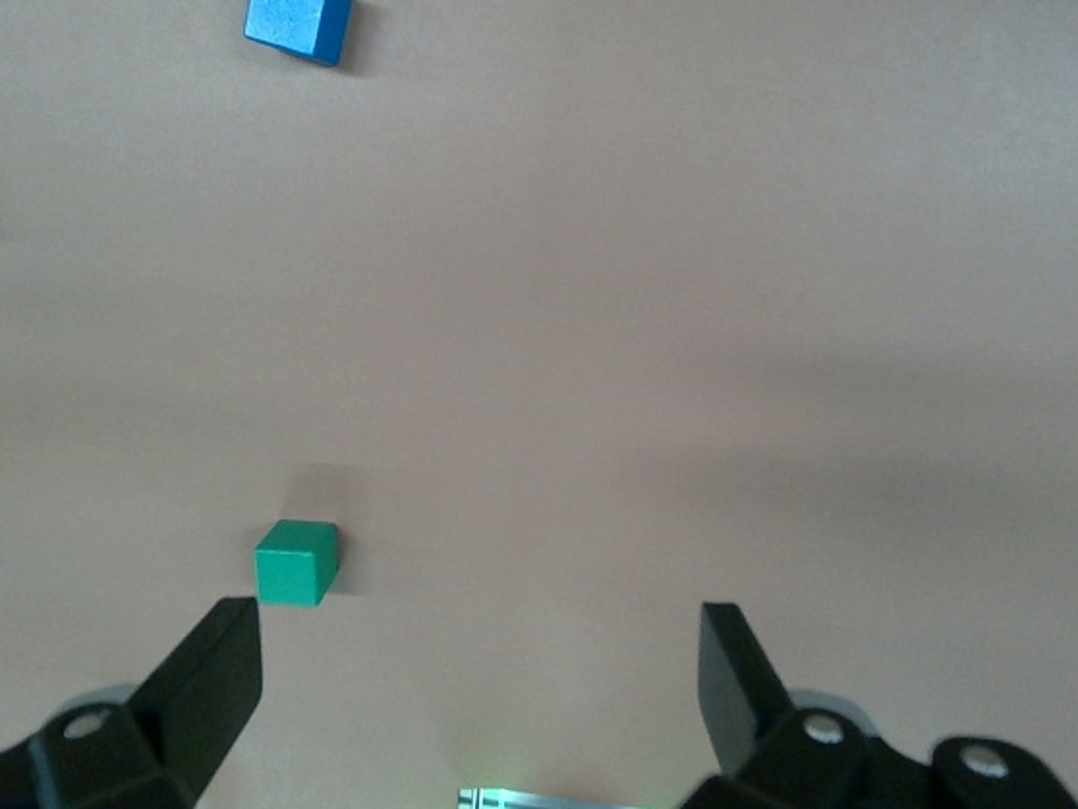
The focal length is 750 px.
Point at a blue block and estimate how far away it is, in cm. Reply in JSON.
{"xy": [298, 12], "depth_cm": 47.9}
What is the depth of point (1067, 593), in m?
0.599
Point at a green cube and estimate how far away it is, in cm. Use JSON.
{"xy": [298, 553], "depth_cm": 57.7}
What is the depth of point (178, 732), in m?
0.116
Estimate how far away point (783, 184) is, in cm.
53.5
